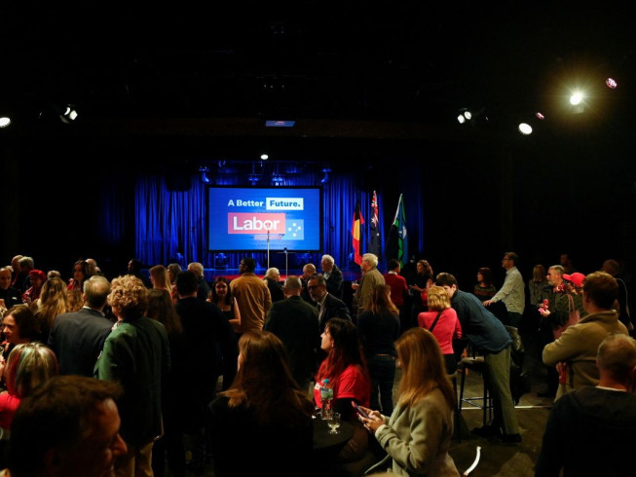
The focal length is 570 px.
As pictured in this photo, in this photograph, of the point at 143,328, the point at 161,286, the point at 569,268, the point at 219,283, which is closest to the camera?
the point at 143,328

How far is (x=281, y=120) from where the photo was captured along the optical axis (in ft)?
32.3

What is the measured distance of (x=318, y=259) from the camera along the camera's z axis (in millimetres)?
17083

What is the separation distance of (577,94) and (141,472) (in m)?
7.19

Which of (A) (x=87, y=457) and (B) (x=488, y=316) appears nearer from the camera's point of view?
(A) (x=87, y=457)

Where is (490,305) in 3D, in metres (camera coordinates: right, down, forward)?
(2.16, 0.84, 7.17)

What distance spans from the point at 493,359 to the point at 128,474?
3.17 meters

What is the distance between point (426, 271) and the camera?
29.3ft

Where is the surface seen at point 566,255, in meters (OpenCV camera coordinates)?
(4.13, 0.28, 9.53)

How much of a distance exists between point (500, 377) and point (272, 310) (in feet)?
6.67

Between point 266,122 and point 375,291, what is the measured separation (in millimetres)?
6116

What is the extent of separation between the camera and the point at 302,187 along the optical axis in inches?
634

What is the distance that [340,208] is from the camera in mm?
18475

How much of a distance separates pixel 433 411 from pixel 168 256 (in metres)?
16.0

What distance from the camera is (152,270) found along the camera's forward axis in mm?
4761

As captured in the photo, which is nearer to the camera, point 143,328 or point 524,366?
point 143,328

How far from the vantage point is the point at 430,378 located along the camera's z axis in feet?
8.21

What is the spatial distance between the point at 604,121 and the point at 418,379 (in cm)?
674

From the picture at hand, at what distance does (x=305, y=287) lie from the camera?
8.15 metres

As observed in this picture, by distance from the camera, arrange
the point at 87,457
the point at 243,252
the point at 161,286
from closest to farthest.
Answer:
the point at 87,457
the point at 161,286
the point at 243,252

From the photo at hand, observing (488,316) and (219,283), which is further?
(219,283)

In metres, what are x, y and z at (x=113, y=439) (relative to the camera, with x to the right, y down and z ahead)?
(-0.42, 0.41, 1.16)

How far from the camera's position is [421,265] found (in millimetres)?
8876
